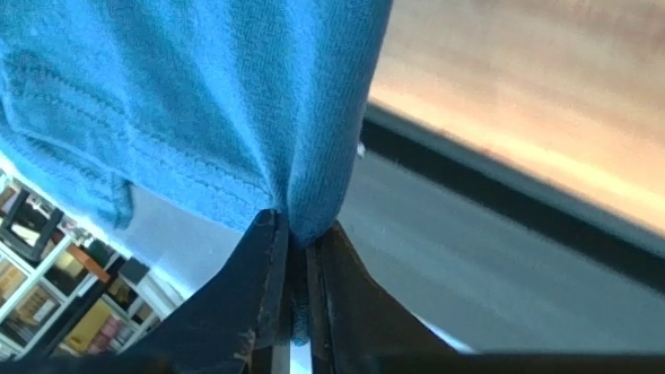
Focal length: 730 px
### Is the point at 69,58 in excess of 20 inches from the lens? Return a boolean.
false

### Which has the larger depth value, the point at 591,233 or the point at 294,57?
point at 591,233

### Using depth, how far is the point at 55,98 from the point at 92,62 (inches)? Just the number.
0.8

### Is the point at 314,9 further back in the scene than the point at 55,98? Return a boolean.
false

